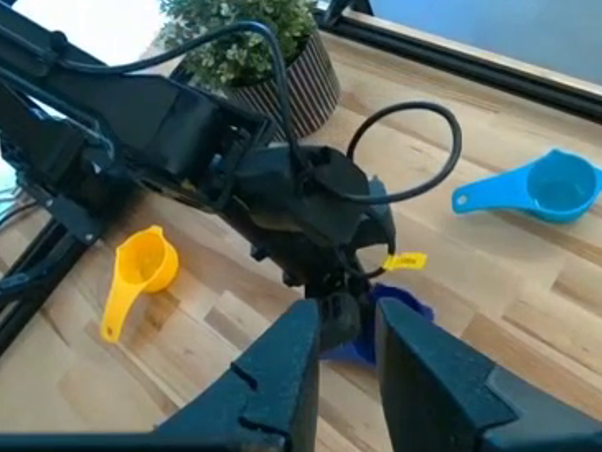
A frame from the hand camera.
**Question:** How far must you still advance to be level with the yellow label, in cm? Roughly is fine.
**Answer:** 36

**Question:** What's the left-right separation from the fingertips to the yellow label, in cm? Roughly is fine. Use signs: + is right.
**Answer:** +9

